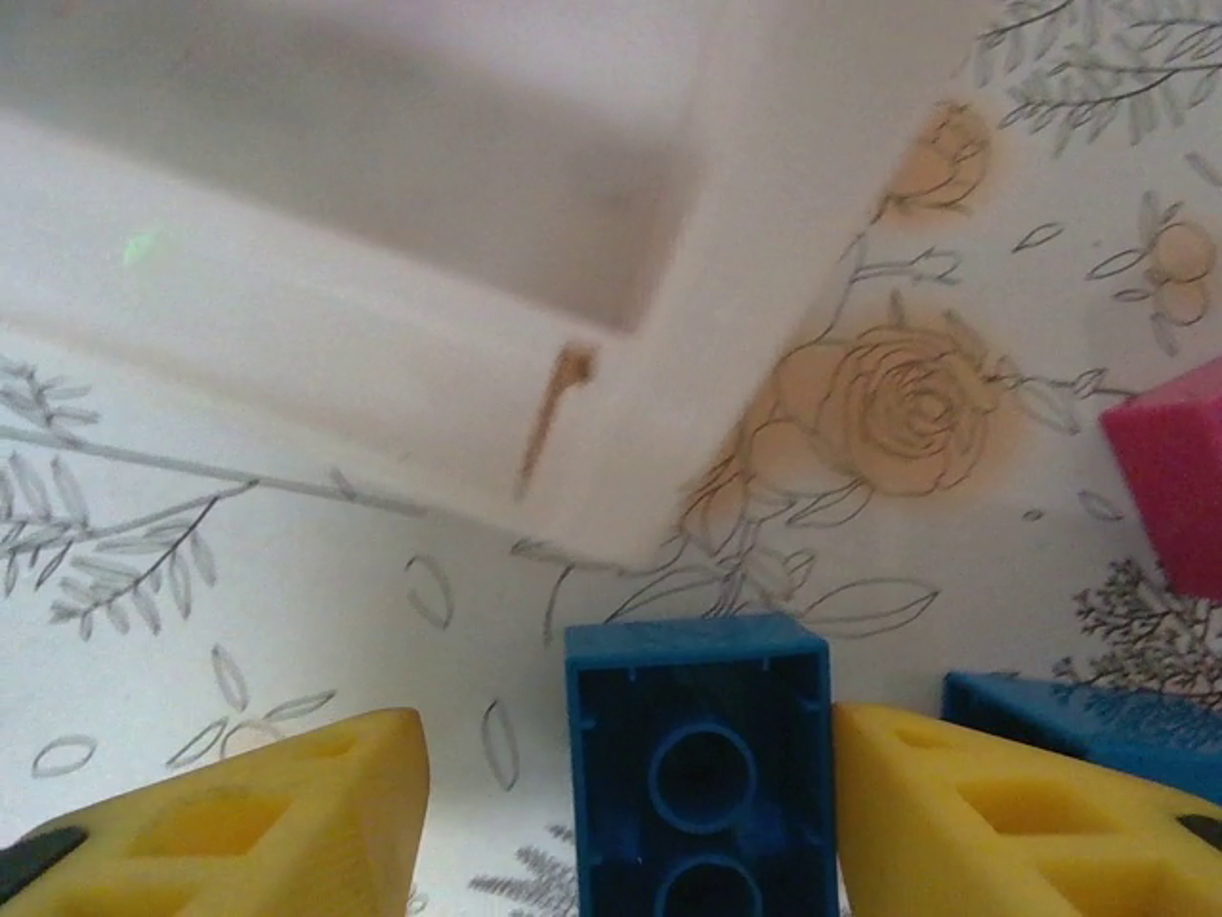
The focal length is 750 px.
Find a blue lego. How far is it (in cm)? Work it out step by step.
Pixel: (697, 717)
Opposite edges: (574, 774), (832, 764)
Size in the image = sqrt((832 - 574)^2 + (774 - 764)^2) = 258 px
Physical size ≈ 3.0 cm
Depth = focal length * physical size / size in the image = 750 * 3.0 / 258 = 8.7 cm
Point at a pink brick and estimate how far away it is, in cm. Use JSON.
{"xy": [1165, 434], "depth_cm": 10.7}
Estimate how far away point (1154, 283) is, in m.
0.12
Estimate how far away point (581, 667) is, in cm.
8.4
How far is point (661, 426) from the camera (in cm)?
6.5
